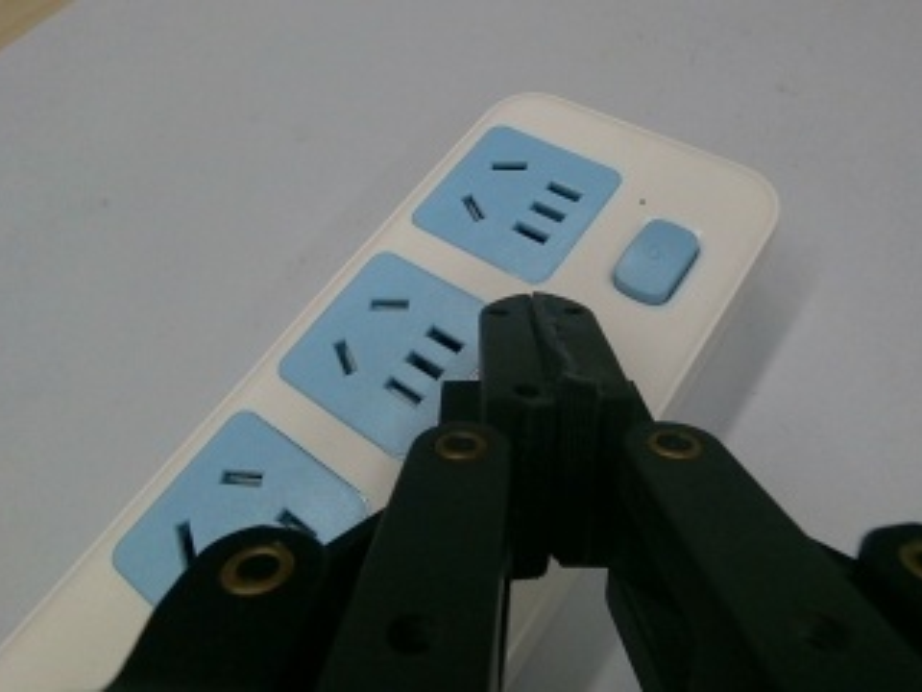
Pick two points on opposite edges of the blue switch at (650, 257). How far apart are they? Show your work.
True span ≈ 1.2 cm
Opposite edges: (632, 244), (681, 280)
Apparent span = √((681 - 632)² + (280 - 244)²) = 61 px
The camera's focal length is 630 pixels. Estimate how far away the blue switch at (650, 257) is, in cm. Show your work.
Distance = focal length × true span / apparent span = 630 × 1.2 / 61 = 12.4 cm
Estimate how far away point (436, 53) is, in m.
0.204
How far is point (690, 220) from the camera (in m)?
0.127
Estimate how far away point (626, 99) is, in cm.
17.8
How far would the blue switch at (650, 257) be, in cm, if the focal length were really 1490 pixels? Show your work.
Distance = focal length × true span / apparent span = 1490 × 1.2 / 61 = 29.3 cm
